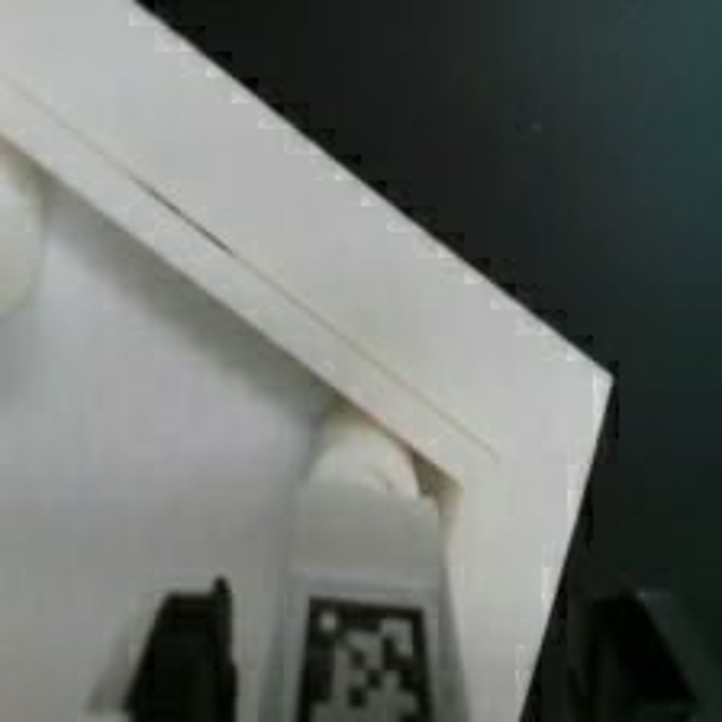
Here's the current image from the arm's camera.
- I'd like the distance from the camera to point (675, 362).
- 14.7 cm
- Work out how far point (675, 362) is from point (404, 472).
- 8.4 cm
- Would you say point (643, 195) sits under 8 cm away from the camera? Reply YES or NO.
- NO
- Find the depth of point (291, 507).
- 14.9 cm
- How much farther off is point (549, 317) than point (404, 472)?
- 2.2 cm
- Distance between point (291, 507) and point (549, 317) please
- 8.1 cm
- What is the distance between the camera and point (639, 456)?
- 14.9 cm
